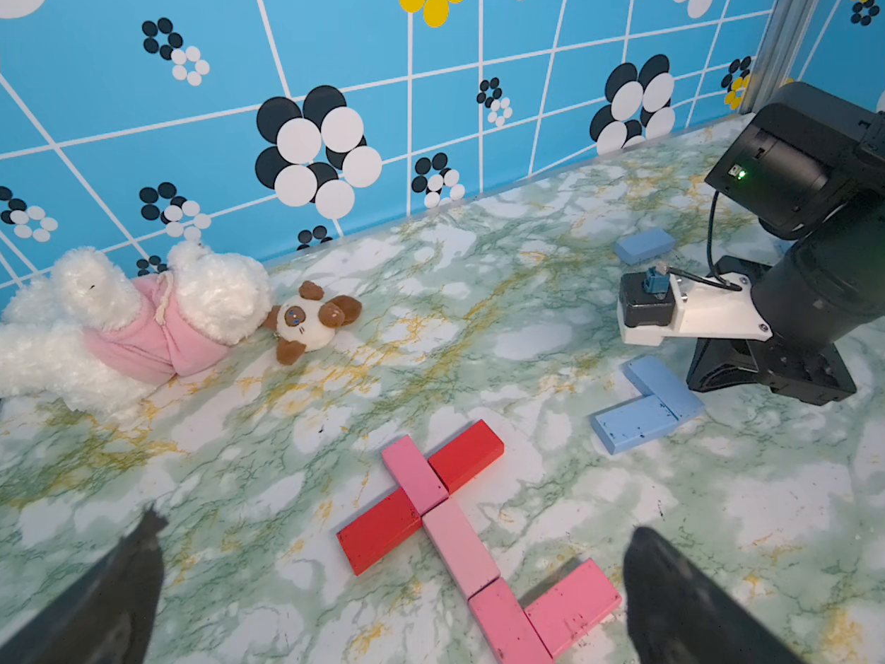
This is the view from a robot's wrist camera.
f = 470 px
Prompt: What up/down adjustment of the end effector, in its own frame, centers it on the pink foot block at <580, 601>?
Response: down by 23.6 centimetres

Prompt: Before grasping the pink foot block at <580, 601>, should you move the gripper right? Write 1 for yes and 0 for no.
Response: 1

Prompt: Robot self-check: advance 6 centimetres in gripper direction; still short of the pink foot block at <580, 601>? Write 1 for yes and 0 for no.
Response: 1

